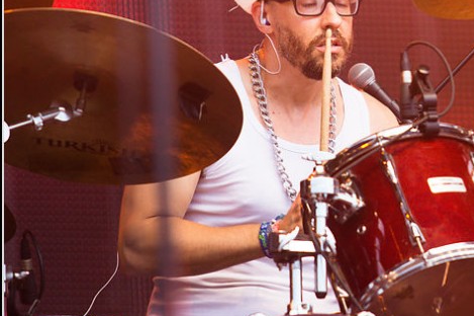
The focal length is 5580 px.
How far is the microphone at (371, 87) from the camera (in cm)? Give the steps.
Edge pixels: (348, 70), (400, 109)
True span across the line of sight ≈ 11.2 cm
Span in the image = sqrt((400 - 348)^2 + (109 - 70)^2) = 65 px
Distance = focal length * true span / span in the image = 5580 * 11.2 / 65 = 961.5 cm
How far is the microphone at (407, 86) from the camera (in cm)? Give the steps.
Edge pixels: (403, 51), (409, 122)
True span across the line of sight ≈ 12.4 cm
Span in the image = sqrt((409 - 403)^2 + (122 - 51)^2) = 71 px
Distance = focal length * true span / span in the image = 5580 * 12.4 / 71 = 974.5 cm
